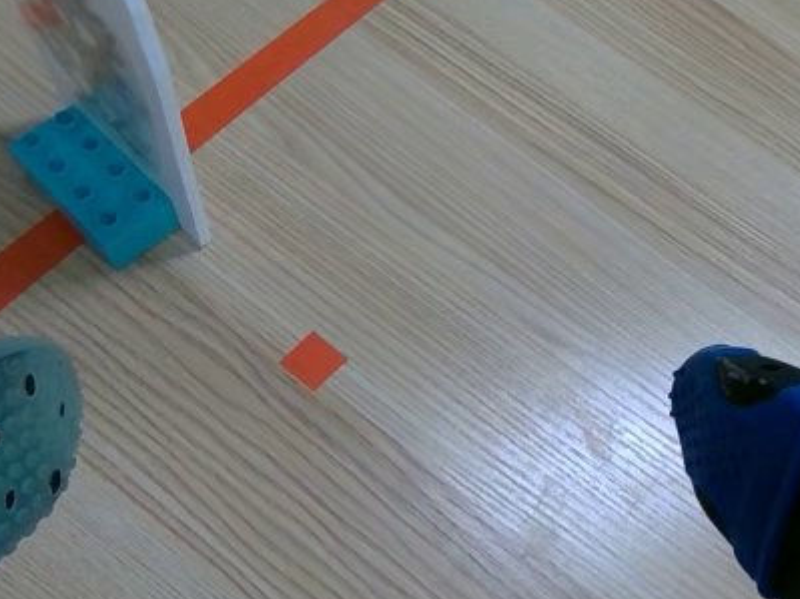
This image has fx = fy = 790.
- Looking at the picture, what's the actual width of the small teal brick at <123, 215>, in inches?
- It's about 1.3 in across.
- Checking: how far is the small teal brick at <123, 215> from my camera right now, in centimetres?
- Looks like 30.4 cm.
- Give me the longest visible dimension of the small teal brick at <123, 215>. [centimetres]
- I make the small teal brick at <123, 215> about 6.6 cm.
